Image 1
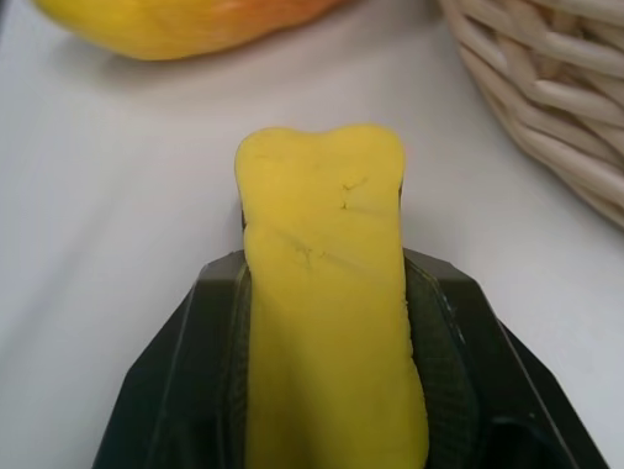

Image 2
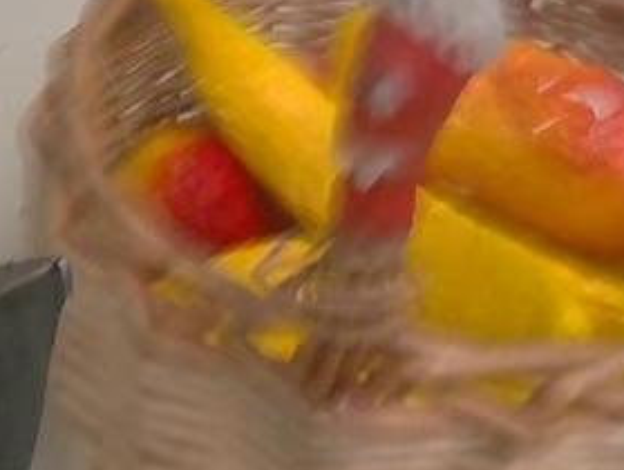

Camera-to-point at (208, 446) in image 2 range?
~172 mm
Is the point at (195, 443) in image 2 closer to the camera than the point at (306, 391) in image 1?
No
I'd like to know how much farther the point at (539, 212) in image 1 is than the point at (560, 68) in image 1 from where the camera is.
~21 mm
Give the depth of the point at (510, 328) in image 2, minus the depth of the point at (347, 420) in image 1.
137 mm
